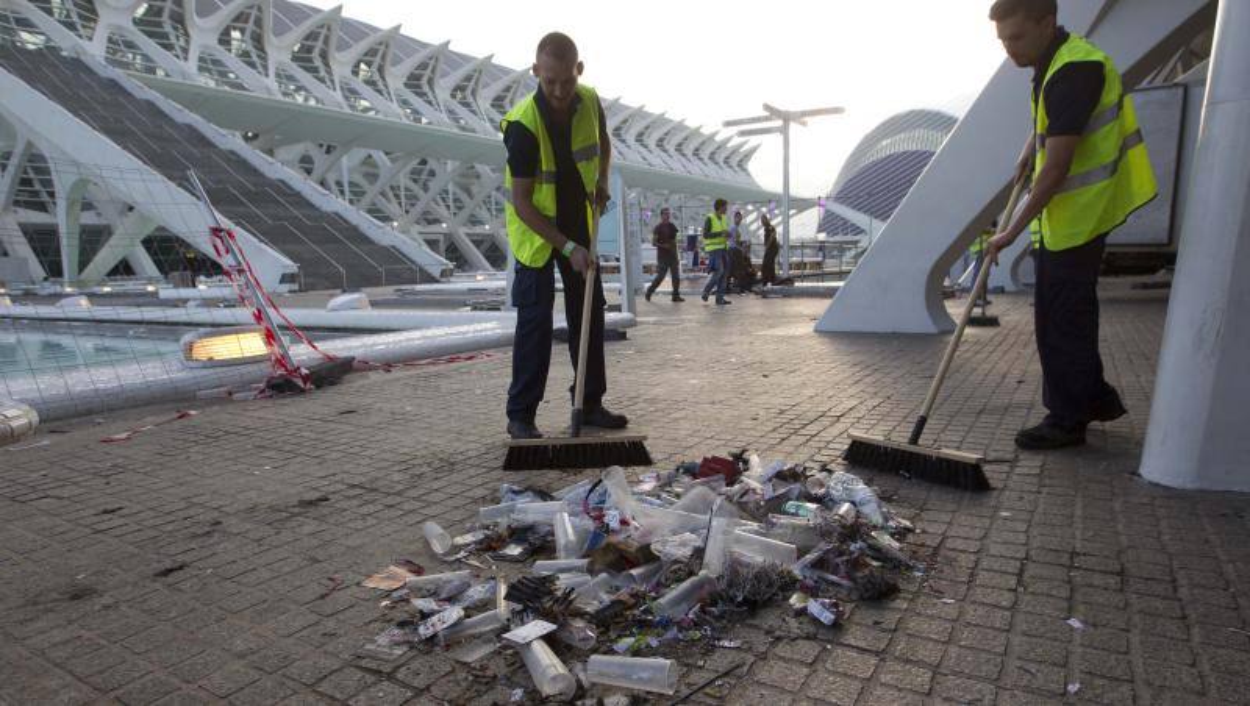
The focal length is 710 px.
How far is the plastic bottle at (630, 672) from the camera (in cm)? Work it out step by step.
Endpoints: (584, 667), (678, 677)
Physical size ≈ 22.4 cm
Size in pixels = √((678 − 584)² + (677 − 667)²) = 95 px
Depth = focal length × physical size / size in pixels = 710 × 22.4 / 95 = 167.4 cm
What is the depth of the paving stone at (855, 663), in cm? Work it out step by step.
Endpoints: (826, 657), (874, 669)
Physical size ≈ 12.3 cm
Size in pixels = √((874 − 826)² + (669 − 657)²) = 49 px
Depth = focal length × physical size / size in pixels = 710 × 12.3 / 49 = 178.2 cm
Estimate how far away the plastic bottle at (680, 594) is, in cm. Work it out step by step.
Endpoints: (656, 617), (713, 576)
Physical size ≈ 20.3 cm
Size in pixels = √((713 − 656)² + (617 − 576)²) = 70 px
Depth = focal length × physical size / size in pixels = 710 × 20.3 / 70 = 205.9 cm
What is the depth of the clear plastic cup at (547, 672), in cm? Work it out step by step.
Endpoints: (527, 643), (568, 699)
Physical size ≈ 16.6 cm
Size in pixels = √((568 − 527)² + (699 − 643)²) = 69 px
Depth = focal length × physical size / size in pixels = 710 × 16.6 / 69 = 170.8 cm
